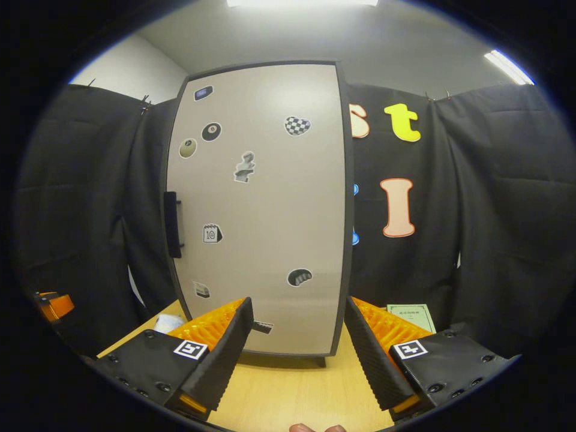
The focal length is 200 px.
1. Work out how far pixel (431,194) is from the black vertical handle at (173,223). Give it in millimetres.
The distance is about 1006 millimetres.
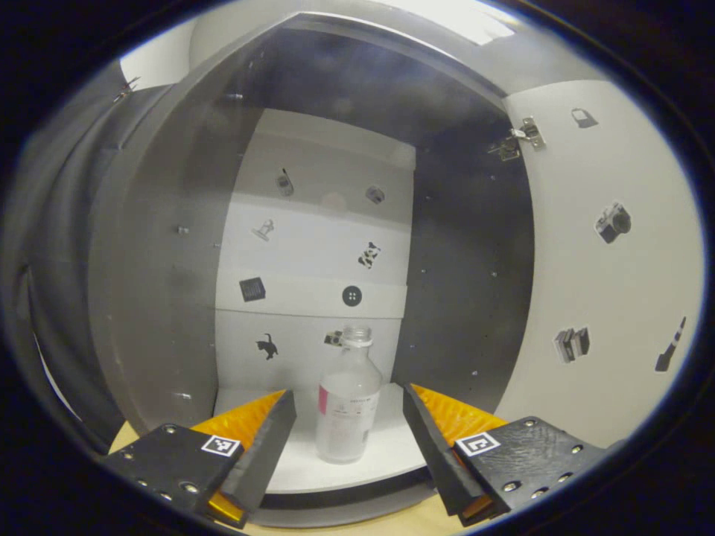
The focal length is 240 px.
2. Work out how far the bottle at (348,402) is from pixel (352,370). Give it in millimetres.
The distance is about 36 millimetres.
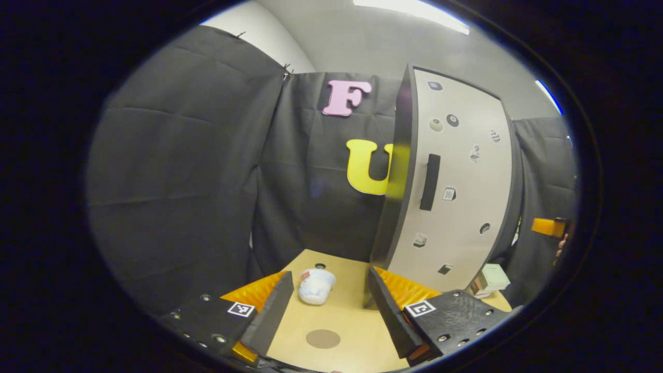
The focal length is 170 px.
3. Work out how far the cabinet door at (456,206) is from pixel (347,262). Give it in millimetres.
The distance is about 723 millimetres.
